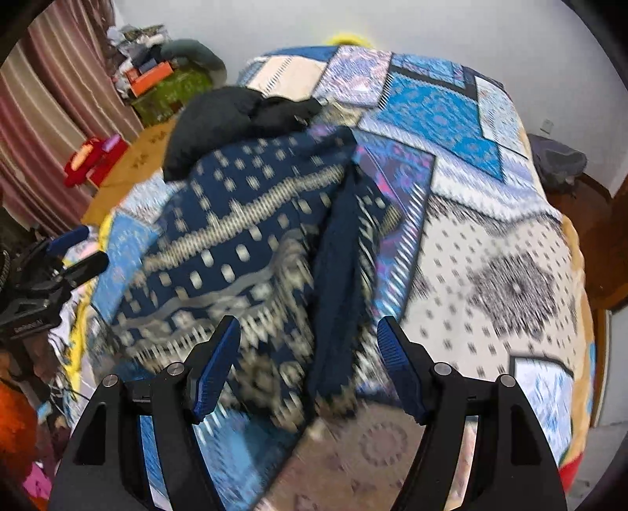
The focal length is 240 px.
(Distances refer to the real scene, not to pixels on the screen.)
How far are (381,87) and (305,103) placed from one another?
21.2 cm

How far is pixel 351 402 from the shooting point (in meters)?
0.134

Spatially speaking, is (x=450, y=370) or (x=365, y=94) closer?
(x=450, y=370)

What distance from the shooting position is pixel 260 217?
18.9 centimetres

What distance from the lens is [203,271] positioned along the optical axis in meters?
0.172

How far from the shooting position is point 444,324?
16.7 cm

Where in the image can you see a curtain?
(59, 98)

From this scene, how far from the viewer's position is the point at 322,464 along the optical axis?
11.3 centimetres

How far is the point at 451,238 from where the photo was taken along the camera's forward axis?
24.2 cm

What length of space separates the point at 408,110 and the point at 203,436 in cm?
59.1

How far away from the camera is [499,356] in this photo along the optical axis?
0.410 ft

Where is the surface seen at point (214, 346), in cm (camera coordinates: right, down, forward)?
(-3.6, 3.3, 8.5)

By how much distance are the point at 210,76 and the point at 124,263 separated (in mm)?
1702

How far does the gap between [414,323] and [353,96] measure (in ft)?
1.594

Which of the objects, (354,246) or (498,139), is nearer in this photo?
(354,246)

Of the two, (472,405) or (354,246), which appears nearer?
(472,405)

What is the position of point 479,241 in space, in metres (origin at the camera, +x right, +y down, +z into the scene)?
(0.202, -0.022, 0.233)

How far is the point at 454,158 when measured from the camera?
0.306 m

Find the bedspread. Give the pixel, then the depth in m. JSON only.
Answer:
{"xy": [490, 275], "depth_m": 0.184}
